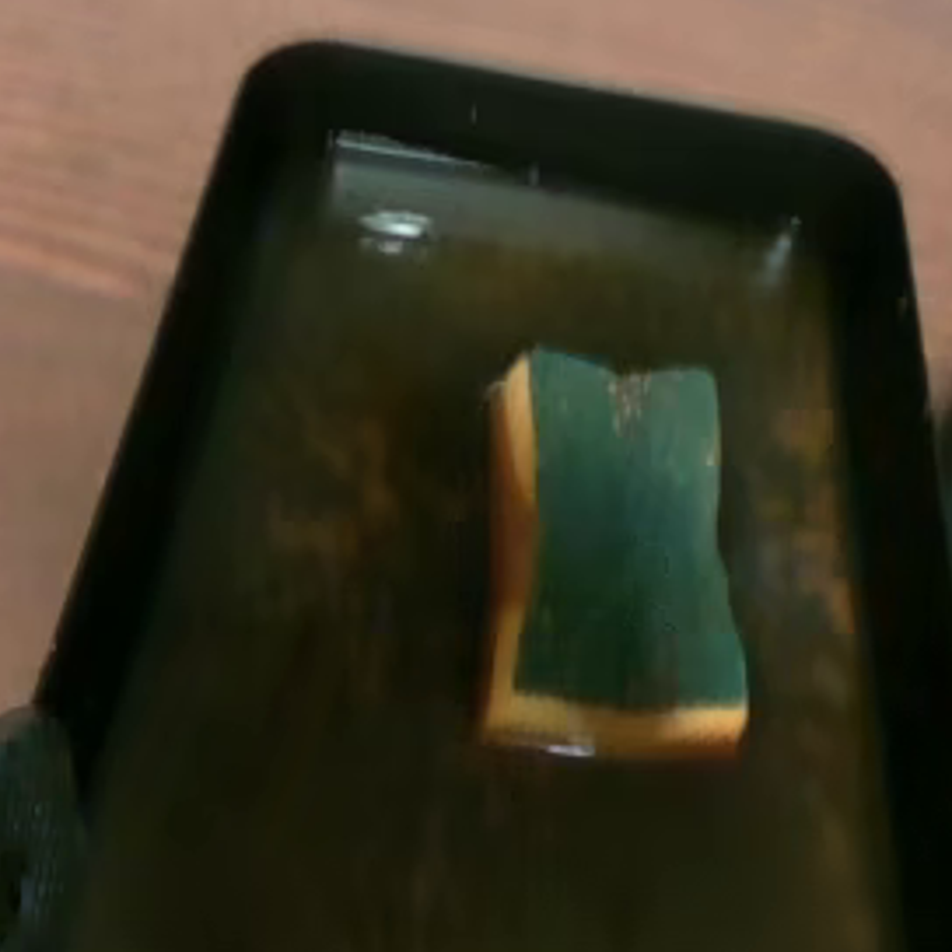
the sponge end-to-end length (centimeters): 9
